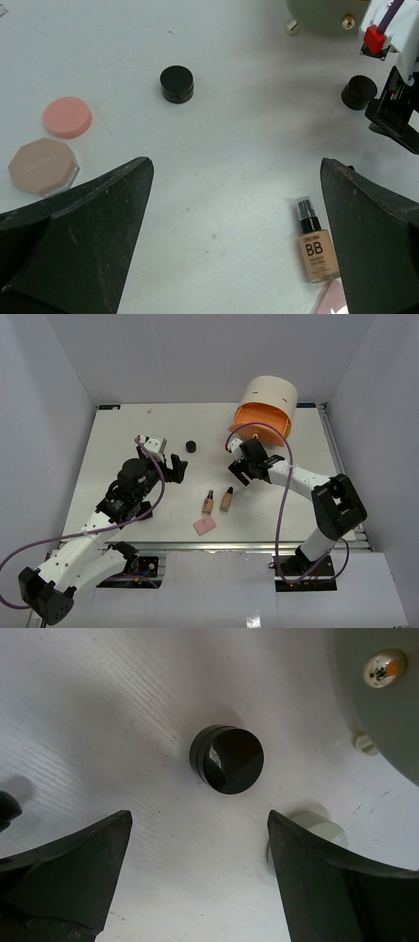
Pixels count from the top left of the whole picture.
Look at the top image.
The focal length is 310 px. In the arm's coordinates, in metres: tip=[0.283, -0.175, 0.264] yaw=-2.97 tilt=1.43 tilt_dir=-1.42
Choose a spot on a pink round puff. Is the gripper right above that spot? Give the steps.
Pink round puff: at (67, 116)
Spot straight below the gripper: (209, 252)
Offset right in the image ≈ -0.194 m
Offset up in the image ≈ 0.154 m
Image right, in the arm's axes = (cos(yaw), sin(yaw)) = (cos(-2.97), sin(-2.97)) = (-0.985, -0.171)
Image up, in the arm's axes = (-sin(yaw), cos(yaw)) = (0.171, -0.985)
Move = offset right × image right + offset up × image up = -0.194 × (-0.985, -0.171) + 0.154 × (0.171, -0.985) = (0.217, -0.119) m
New position = tip + move = (0.283, -0.175) + (0.217, -0.119) = (0.500, -0.294) m
Distance to move = √(0.217² + (-0.119)²) = 0.247 m
Lined up (within 0.02 m)? 0.247 ≥ 0.02, so no
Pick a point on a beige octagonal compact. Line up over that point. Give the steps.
Beige octagonal compact: at (43, 165)
Spot straight below the gripper: (209, 252)
Offset right in the image ≈ -0.197 m
Offset up in the image ≈ 0.082 m
Image right, in the arm's axes = (cos(yaw), sin(yaw)) = (cos(-2.97), sin(-2.97)) = (-0.985, -0.171)
Image up, in the arm's axes = (-sin(yaw), cos(yaw)) = (0.171, -0.985)
Move = offset right × image right + offset up × image up = -0.197 × (-0.985, -0.171) + 0.082 × (0.171, -0.985) = (0.208, -0.047) m
New position = tip + move = (0.283, -0.175) + (0.208, -0.047) = (0.491, -0.222) m
Distance to move = √(0.208² + (-0.047)²) = 0.213 m
Lined up before moving (within 0.02 m)? 0.213 ≥ 0.02, so no
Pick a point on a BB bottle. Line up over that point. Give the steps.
BB bottle: at (315, 247)
Spot straight below the gripper: (209, 252)
Offset right in the image ≈ 0.117 m
Offset up in the image ≈ 0.003 m
Image right, in the arm's axes = (cos(yaw), sin(yaw)) = (cos(-2.97), sin(-2.97)) = (-0.985, -0.171)
Image up, in the arm's axes = (-sin(yaw), cos(yaw)) = (0.171, -0.985)
Move = offset right × image right + offset up × image up = 0.117 × (-0.985, -0.171) + 0.003 × (0.171, -0.985) = (-0.115, -0.023) m
New position = tip + move = (0.283, -0.175) + (-0.115, -0.023) = (0.168, -0.198) m
Distance to move = √((-0.115)² + (-0.023)²) = 0.117 m
Lined up before moving (within 0.02 m)? 0.117 ≥ 0.02, so no
